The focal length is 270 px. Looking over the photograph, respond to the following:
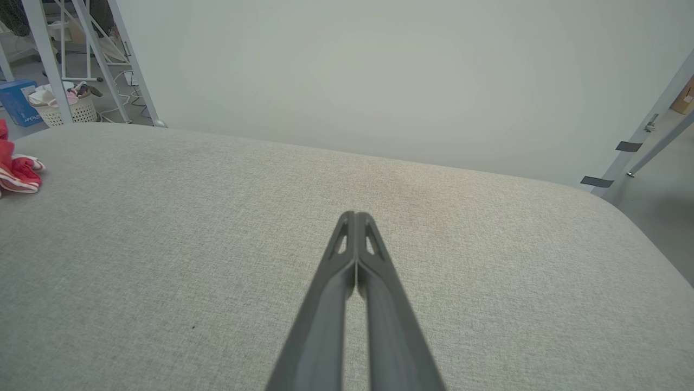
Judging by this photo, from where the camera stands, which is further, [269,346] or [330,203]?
[330,203]

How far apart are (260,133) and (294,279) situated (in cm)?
57.5

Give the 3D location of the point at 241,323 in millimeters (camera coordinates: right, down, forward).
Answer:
(-84, 104, 214)

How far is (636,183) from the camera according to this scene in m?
1.206

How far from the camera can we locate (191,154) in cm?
41.3

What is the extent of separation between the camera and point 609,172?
0.576 metres

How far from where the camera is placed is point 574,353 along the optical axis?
0.212 metres

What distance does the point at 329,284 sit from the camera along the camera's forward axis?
0.238 feet

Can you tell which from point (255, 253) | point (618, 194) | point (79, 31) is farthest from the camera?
point (79, 31)

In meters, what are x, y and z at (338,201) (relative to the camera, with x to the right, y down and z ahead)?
(-0.009, 0.009, 0.340)

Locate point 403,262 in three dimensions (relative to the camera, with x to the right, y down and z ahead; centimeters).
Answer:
(5.9, 6.9, 26.9)

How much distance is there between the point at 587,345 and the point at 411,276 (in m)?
0.157

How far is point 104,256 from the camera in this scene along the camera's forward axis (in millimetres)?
254

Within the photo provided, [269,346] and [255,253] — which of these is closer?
[269,346]

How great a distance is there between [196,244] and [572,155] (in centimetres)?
72.9

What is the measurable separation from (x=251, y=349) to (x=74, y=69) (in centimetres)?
287.1

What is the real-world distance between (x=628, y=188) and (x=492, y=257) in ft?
4.789

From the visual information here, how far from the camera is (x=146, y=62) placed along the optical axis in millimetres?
686

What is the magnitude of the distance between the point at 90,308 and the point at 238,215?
0.148 metres

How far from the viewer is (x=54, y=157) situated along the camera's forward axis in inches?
15.49

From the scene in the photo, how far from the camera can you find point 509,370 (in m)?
0.200

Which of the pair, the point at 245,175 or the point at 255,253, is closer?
the point at 255,253

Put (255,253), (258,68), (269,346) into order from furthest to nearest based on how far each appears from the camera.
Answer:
1. (258,68)
2. (255,253)
3. (269,346)
